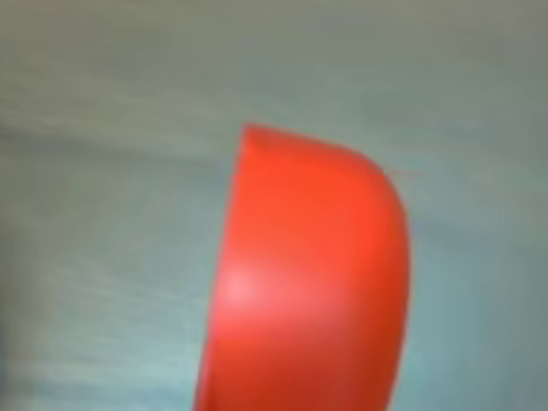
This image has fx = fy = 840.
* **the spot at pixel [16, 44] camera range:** 40 cm
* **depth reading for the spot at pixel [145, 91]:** 39 cm
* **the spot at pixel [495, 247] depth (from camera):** 37 cm
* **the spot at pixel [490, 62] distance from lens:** 39 cm
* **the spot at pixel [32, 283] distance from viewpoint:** 37 cm
